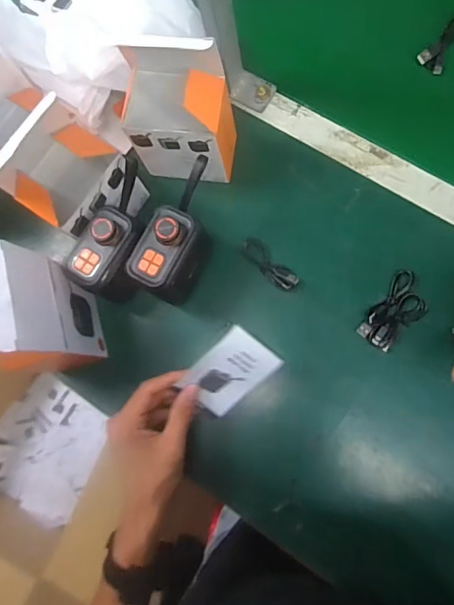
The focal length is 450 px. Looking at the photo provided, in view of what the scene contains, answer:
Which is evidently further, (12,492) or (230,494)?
(12,492)

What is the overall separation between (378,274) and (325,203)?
10.3cm

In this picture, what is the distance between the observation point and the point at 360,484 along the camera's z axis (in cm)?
47.3

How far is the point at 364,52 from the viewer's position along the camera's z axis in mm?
813

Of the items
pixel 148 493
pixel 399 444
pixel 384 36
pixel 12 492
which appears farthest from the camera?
pixel 12 492

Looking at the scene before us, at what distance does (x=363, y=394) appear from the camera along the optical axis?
1.589ft

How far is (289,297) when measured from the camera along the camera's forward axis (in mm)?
510

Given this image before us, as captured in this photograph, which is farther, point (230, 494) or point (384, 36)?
point (384, 36)

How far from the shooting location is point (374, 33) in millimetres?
787

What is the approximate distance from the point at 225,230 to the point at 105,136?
19.7 cm

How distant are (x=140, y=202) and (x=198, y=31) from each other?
19.3 centimetres

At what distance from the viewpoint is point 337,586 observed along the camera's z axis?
452 millimetres

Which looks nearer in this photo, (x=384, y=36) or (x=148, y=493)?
(x=148, y=493)

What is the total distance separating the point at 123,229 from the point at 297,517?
0.350 metres

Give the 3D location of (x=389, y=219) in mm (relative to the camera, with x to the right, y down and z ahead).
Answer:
(182, -93, 506)

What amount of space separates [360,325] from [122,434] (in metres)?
0.271

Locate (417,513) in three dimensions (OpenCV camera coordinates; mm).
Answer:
(193, 214, 457)

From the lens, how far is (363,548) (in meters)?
0.458

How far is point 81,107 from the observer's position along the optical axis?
500mm

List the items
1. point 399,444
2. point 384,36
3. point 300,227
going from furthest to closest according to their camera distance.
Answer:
point 384,36 > point 300,227 > point 399,444

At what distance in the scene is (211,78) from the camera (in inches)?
16.93

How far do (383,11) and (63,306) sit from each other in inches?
28.56

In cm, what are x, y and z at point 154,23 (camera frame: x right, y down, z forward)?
(-7.0, -27.1, 43.9)
